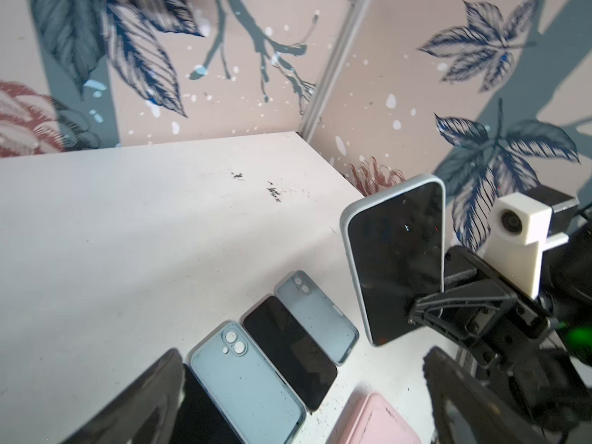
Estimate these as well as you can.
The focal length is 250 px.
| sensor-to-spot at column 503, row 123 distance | 53.0 cm |
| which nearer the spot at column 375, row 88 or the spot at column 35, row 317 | the spot at column 35, row 317 |
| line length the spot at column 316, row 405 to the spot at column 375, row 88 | 71.7 cm |
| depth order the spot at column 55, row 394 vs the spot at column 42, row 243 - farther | the spot at column 42, row 243 |
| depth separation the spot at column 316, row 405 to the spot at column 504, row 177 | 22.7 cm |
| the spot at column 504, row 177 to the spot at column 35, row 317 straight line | 83.6 cm |
